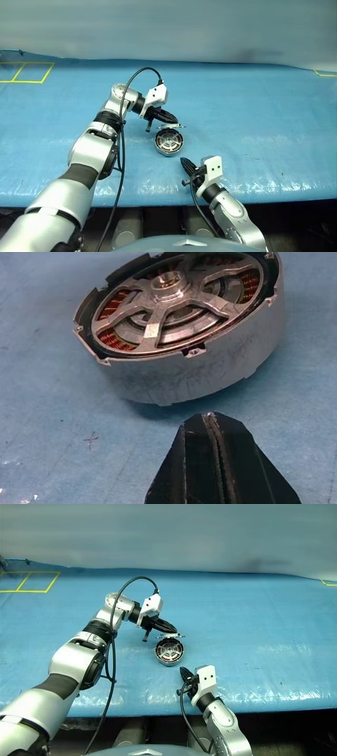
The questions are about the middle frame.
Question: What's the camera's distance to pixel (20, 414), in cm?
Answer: About 17.8 cm from the camera.

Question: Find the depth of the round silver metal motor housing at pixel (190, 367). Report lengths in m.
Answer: Somewhere near 0.121 m.

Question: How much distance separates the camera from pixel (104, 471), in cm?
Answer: 13.2 cm.

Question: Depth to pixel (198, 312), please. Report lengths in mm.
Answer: It's roughly 138 mm from the lens.

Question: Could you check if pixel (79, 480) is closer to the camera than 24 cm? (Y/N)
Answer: Y

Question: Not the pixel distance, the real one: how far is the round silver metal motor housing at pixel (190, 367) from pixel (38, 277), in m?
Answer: They're about 0.256 m apart.

